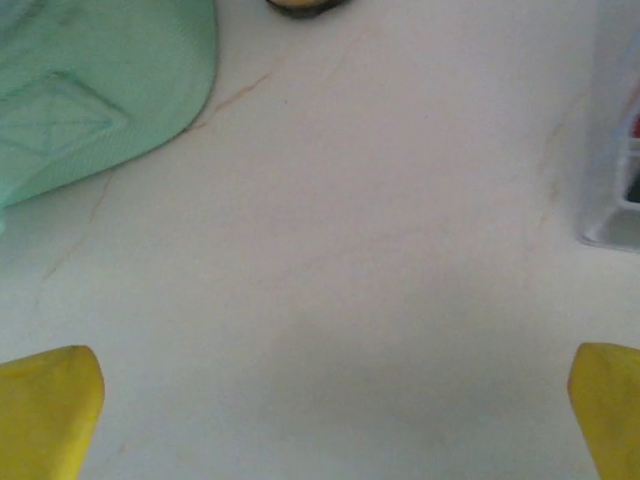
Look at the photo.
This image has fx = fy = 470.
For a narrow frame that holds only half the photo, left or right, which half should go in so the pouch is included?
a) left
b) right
a
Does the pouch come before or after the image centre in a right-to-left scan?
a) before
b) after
b
